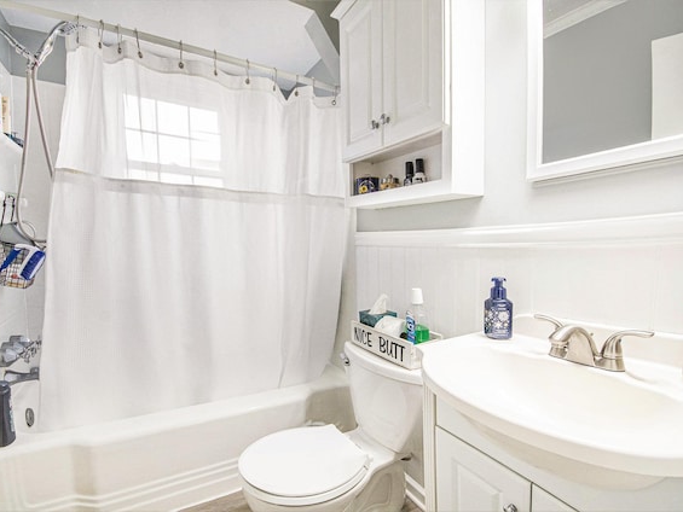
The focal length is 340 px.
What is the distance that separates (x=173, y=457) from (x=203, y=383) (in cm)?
32

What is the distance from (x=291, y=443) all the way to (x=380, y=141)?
1.17 metres

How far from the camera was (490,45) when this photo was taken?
44.1 inches

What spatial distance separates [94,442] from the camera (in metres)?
1.28

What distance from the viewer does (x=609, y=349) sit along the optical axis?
762 mm

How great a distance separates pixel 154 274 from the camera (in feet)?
4.90

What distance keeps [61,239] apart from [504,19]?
1780 mm

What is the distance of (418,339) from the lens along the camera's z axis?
1186mm

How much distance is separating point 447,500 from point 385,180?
113 centimetres

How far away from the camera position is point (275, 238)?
1.75 m

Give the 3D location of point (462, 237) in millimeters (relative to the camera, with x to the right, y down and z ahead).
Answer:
(421, -66, 1211)

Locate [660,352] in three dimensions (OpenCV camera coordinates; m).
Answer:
(0.70, 0.21, 0.78)

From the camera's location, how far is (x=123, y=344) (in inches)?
57.0

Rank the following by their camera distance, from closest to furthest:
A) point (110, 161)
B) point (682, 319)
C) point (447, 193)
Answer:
point (682, 319), point (447, 193), point (110, 161)

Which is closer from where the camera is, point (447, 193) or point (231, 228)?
point (447, 193)

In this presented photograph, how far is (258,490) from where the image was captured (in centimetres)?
101

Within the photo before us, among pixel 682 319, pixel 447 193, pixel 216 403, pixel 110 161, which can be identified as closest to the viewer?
pixel 682 319

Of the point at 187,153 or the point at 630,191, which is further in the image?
the point at 187,153

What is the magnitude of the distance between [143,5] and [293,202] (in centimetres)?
120

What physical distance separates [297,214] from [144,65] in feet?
3.07

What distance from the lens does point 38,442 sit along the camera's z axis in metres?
1.22

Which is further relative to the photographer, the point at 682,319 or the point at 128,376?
the point at 128,376

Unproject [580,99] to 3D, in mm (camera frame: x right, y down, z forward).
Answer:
(623, -410, 919)
